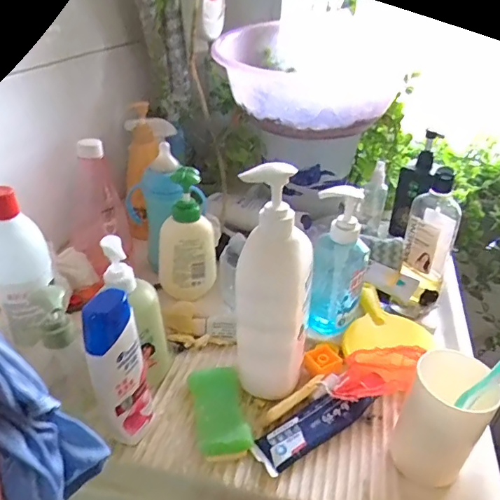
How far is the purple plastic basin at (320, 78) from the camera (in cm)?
74.8
